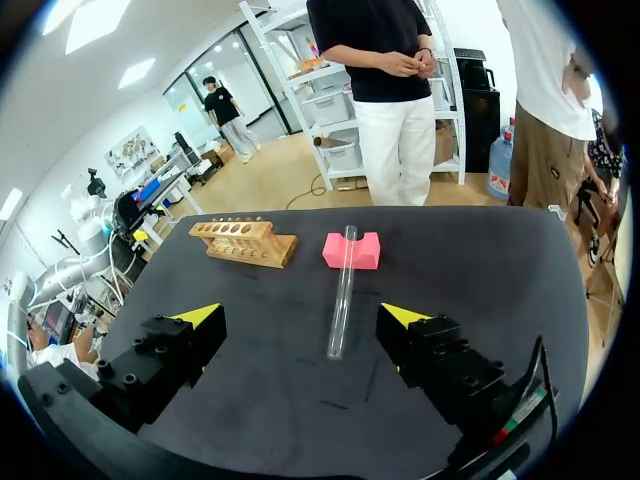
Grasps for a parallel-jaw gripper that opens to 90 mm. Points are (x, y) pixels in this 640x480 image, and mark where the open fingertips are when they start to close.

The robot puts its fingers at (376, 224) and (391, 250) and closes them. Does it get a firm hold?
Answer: No

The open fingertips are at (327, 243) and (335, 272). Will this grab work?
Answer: Yes

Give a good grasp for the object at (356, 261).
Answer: [[367, 272], [380, 242]]

